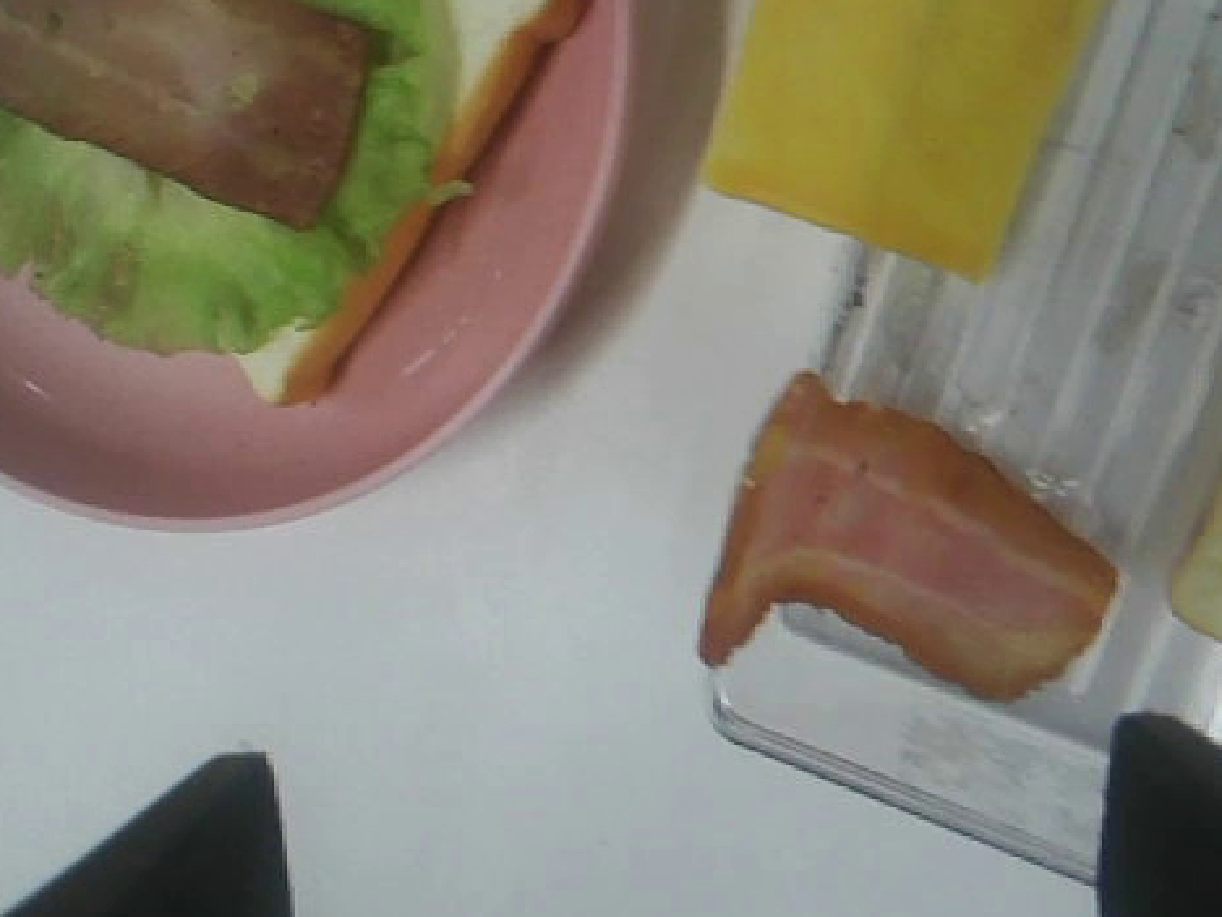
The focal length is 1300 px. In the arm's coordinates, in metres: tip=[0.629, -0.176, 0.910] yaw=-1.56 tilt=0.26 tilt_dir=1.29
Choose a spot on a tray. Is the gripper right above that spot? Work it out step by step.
Tray: at (1097, 367)
Spot straight below the gripper: (822, 490)
Gap right in the picture ≈ 0.048 m
Gap up in the picture ≈ 0.013 m
Picture right, in the arm's axes = (cos(yaw), sin(yaw)) = (cos(-1.56), sin(-1.56)) = (0.011, -1.000)
Picture up, in the arm's axes = (-sin(yaw), cos(yaw)) = (1.000, 0.011)
Move = gap right · picture right + gap up · picture up = 0.048 · (0.011, -1.000) + 0.013 · (1.000, 0.011) = (0.014, -0.048) m
New position = tip + move = (0.629, -0.176) + (0.014, -0.048) = (0.643, -0.224) m
Distance to move = √(0.014² + (-0.048)²) = 0.050 m
Lined up (within 0.02 m)? 0.050 ≥ 0.02, so no
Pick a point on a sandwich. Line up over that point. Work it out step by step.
Sandwich: at (210, 181)
Spot straight below the gripper: (822, 490)
Gap right in the picture ≈ -0.126 m
Gap up in the picture ≈ 0.048 m
Picture right, in the arm's axes = (cos(yaw), sin(yaw)) = (cos(-1.56), sin(-1.56)) = (0.011, -1.000)
Picture up, in the arm's axes = (-sin(yaw), cos(yaw)) = (1.000, 0.011)
Move = gap right · picture right + gap up · picture up = -0.126 · (0.011, -1.000) + 0.048 · (1.000, 0.011) = (0.047, 0.127) m
New position = tip + move = (0.629, -0.176) + (0.047, 0.127) = (0.676, -0.049) m
Distance to move = √(0.047² + 0.127²) = 0.135 m
Lined up before the move (within 0.02 m)? 0.135 ≥ 0.02, so no
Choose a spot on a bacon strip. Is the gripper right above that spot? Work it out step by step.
Bacon strip: at (870, 521)
Spot straight below the gripper: (822, 490)
Gap right in the picture ≈ 0.007 m
Gap up in the picture ≈ -0.014 m
Picture right, in the arm's axes = (cos(yaw), sin(yaw)) = (cos(-1.56), sin(-1.56)) = (0.011, -1.000)
Picture up, in the arm's axes = (-sin(yaw), cos(yaw)) = (1.000, 0.011)
Move = gap right · picture right + gap up · picture up = 0.007 · (0.011, -1.000) + (-0.014) · (1.000, 0.011) = (-0.014, -0.007) m
New position = tip + move = (0.629, -0.176) + (-0.014, -0.007) = (0.615, -0.183) m
Distance to move = √((-0.014)² + (-0.007)²) = 0.016 m
Lined up (within 0.02 m)? 0.016 < 0.02, so yes
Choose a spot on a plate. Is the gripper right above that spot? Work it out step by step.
Plate: at (100, 429)
Spot straight below the gripper: (822, 490)
Gap right in the picture ≈ -0.167 m
Gap up in the picture ≈ -0.008 m, after correcting for the viewing angle (in raw pixels, the point is above the landing spot)
Picture right, in the arm's axes = (cos(yaw), sin(yaw)) = (cos(-1.56), sin(-1.56)) = (0.011, -1.000)
Picture up, in the arm's axes = (-sin(yaw), cos(yaw)) = (1.000, 0.011)
Move = gap right · picture right + gap up · picture up = -0.167 · (0.011, -1.000) + (-0.008) · (1.000, 0.011) = (-0.010, 0.167) m
New position = tip + move = (0.629, -0.176) + (-0.010, 0.167) = (0.619, -0.009) m
Distance to move = √((-0.010)² + 0.167²) = 0.167 m
Lined up (within 0.02 m)? 0.167 ≥ 0.02, so no
